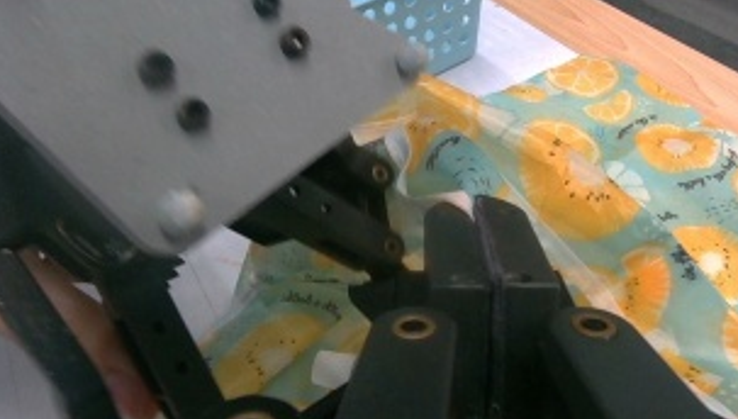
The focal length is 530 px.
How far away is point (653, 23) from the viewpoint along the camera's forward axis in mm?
1402

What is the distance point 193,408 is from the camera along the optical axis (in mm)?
125

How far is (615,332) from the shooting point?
83 millimetres

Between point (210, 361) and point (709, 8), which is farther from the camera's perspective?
point (709, 8)

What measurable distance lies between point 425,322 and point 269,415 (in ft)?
0.095

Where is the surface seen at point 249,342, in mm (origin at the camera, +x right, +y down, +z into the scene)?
(-48, 54, 221)

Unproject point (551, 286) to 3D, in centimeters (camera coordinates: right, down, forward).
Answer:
(3.4, 1.4, 9.5)

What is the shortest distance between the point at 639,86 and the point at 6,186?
34.4 centimetres

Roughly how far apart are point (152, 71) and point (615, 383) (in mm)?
72

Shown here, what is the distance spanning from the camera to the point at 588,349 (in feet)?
0.259

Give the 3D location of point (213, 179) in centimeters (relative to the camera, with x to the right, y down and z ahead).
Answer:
(-1.8, -0.4, 6.6)

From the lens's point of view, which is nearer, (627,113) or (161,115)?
(161,115)

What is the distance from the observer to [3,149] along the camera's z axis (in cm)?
8.8

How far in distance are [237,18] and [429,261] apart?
59 mm

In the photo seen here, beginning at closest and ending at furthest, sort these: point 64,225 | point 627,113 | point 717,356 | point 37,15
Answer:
point 37,15
point 64,225
point 717,356
point 627,113

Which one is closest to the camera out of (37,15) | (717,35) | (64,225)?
(37,15)

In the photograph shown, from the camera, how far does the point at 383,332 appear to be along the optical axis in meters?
0.086

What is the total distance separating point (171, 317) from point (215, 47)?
5.6 centimetres

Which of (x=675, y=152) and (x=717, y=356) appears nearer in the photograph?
(x=717, y=356)

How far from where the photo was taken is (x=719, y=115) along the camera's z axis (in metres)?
0.340

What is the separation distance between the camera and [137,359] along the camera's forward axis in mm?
101

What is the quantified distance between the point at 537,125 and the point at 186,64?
285 mm

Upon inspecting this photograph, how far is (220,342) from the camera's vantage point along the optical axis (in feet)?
0.731
